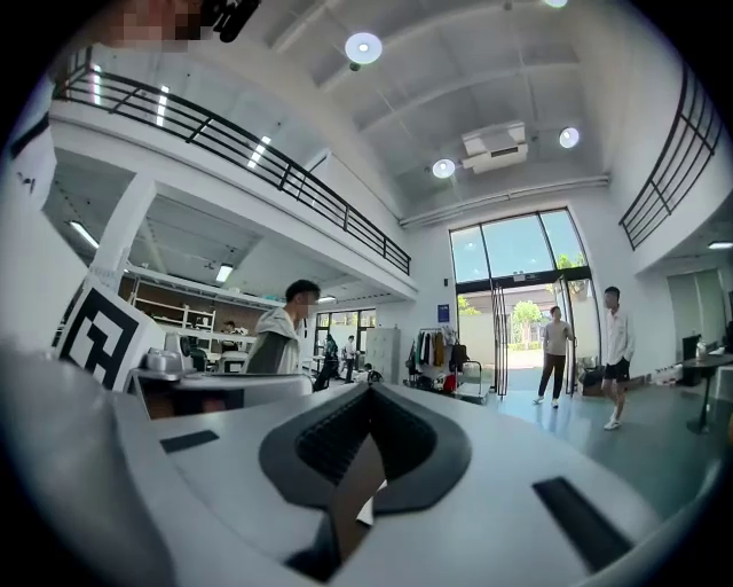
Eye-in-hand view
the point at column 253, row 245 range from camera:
220 centimetres
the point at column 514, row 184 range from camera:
315 centimetres
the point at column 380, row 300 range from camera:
517 centimetres
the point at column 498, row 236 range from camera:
379 centimetres
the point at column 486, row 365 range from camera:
343 centimetres
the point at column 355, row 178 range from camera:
345 centimetres
